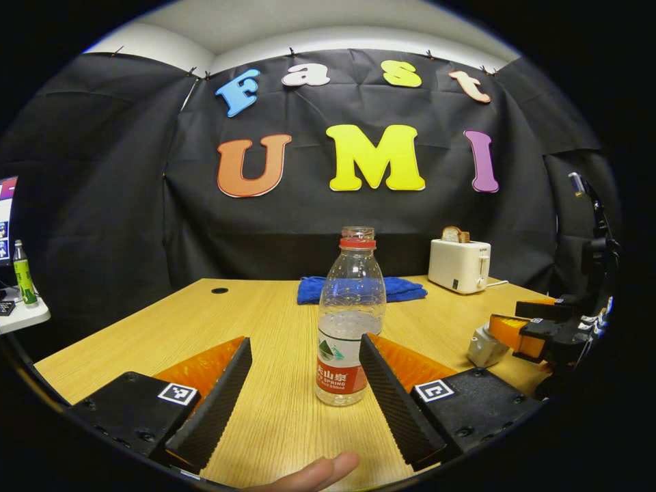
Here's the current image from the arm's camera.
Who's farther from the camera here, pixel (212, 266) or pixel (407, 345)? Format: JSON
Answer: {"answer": "pixel (212, 266)"}
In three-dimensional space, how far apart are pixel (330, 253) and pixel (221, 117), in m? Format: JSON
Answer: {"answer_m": 0.76}
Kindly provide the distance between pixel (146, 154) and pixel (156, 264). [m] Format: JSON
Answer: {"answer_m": 0.47}
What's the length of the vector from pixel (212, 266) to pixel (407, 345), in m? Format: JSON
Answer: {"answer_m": 0.69}
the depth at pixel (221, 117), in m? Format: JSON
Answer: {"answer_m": 0.66}
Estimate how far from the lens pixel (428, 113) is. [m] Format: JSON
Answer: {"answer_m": 0.65}
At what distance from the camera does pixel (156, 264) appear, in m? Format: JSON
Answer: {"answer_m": 0.60}
